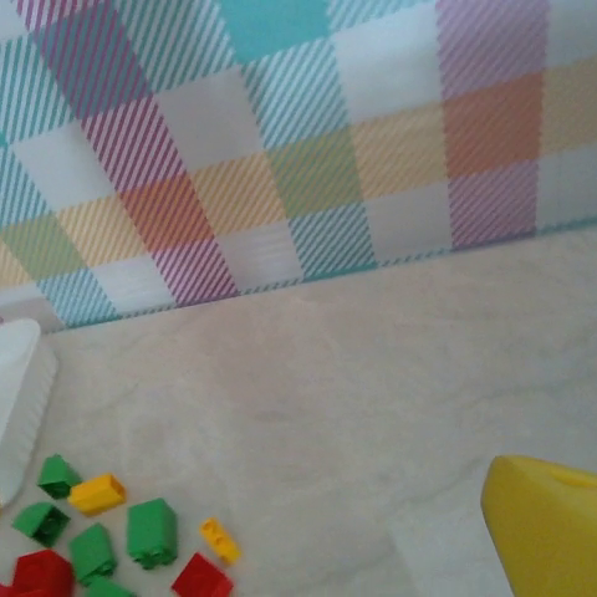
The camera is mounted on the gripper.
Query: To widen the gap between the red block at (195, 572) and the yellow lego at (100, 494) by nudging only the yellow lego at (100, 494), which side of the yellow lego at (100, 494) do you touch, left or right, in the camera's view?
Result: right
Query: Is pulling the yellow lego at (100, 494) to the left in the photo a way to move it away from the red block at (195, 572)?
Result: yes
